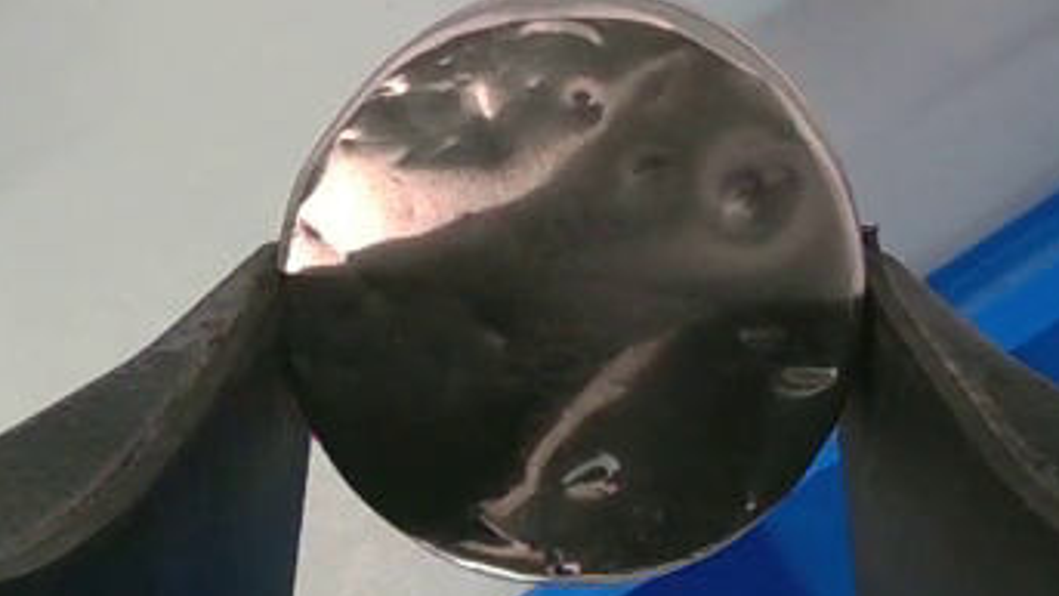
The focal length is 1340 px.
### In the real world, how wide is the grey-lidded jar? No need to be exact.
Approximately 2in

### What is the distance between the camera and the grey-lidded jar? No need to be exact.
Approximately 5in

